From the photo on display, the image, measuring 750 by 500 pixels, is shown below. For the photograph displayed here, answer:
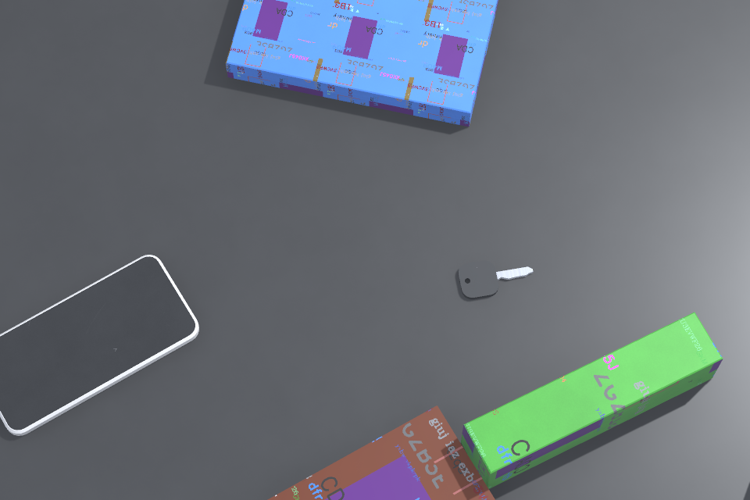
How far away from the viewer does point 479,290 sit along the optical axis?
123.7 cm

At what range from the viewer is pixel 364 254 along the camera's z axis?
4.106ft

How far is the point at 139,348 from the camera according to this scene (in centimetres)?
121.6

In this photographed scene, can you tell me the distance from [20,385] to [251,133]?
0.25 metres

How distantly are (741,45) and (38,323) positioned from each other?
21.75 inches

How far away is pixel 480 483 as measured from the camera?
3.833 ft

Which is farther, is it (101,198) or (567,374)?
(101,198)

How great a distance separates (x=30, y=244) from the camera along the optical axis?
4.116 ft

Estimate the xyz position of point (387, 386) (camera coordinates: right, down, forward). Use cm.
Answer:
(0.8, 9.4, 121.4)

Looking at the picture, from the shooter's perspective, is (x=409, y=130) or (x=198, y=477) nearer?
(x=198, y=477)

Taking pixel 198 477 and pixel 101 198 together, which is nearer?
pixel 198 477

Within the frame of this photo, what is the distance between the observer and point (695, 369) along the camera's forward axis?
1174 mm

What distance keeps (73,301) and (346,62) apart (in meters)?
0.26

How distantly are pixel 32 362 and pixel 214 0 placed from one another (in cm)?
31.2

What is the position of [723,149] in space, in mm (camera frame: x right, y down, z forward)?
(253, -73, 1283)

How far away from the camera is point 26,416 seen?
1.20m

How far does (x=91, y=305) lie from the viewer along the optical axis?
122.8 cm
